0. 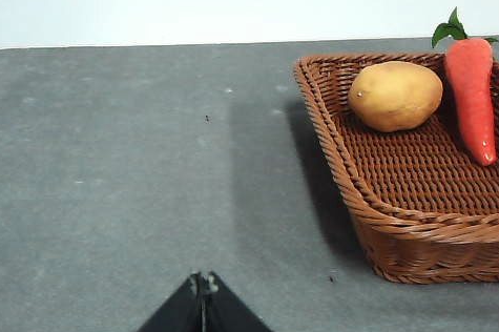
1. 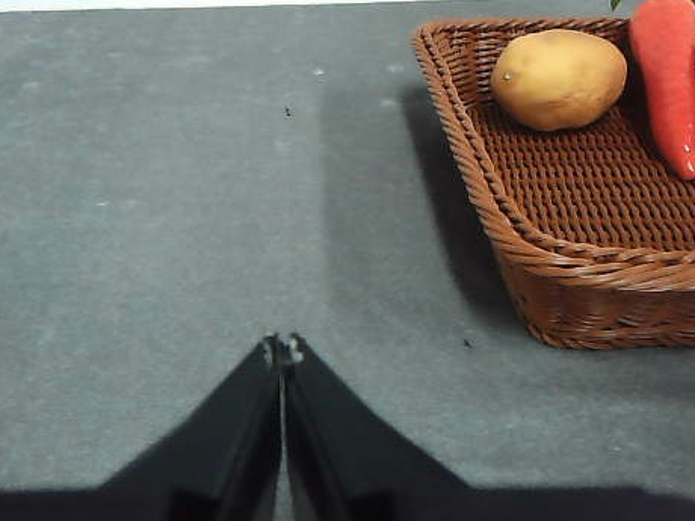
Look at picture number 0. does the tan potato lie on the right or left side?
Right.
